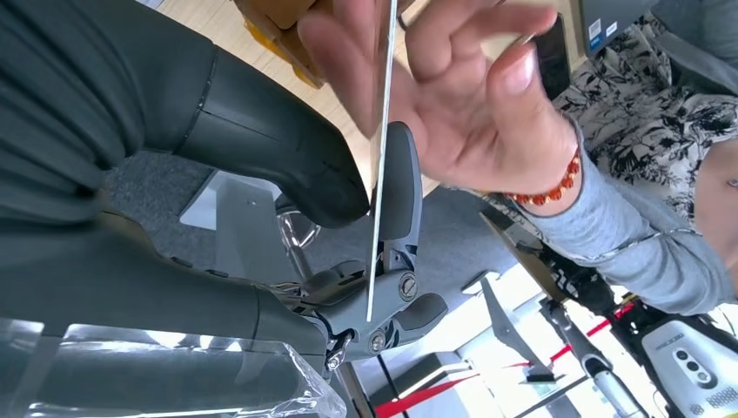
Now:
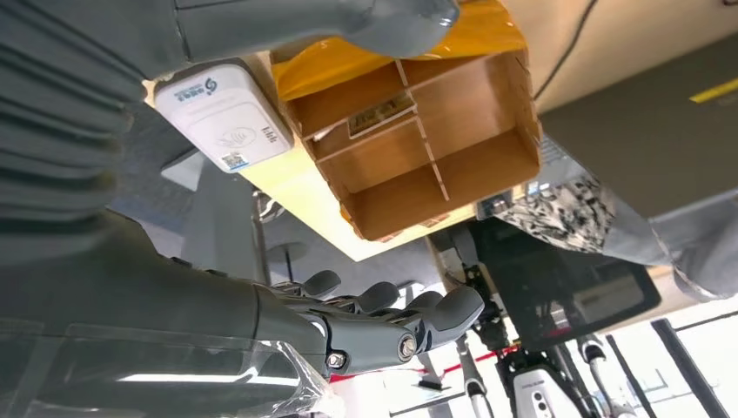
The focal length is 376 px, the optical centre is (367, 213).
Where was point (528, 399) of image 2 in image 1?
[670, 361]
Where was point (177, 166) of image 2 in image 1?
[194, 208]
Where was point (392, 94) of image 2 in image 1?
out of view
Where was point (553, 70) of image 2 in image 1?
out of view
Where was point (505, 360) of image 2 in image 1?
[621, 324]
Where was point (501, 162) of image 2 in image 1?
out of view
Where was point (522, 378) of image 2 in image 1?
[652, 338]
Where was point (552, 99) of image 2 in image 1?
out of view
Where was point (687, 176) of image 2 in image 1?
out of view
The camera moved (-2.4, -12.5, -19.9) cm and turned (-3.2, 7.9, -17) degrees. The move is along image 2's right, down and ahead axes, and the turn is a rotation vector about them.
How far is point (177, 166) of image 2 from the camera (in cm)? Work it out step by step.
Same point in image 1: (194, 208)
Lens distortion: small
Corrected for the turn = (194, 208) rotated by (3.2, -7.9, 17) degrees = (139, 123)
Parallax in y = 123 - 166 = -43 px
Pixels from centre = 123 - 213 = -90 px
Depth = (focal length × move down - pixels from centre × move ahead) / parallax = (376 × (-12.5) - (-90) × (-19.9)) / (-43) = (-4700 - 1791) / (-43) = -6491 / (-43) = 151.0 cm
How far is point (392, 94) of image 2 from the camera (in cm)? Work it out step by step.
Same point in image 1: out of view, so can't triangulate
Estimated depth ≈ 31.1 cm
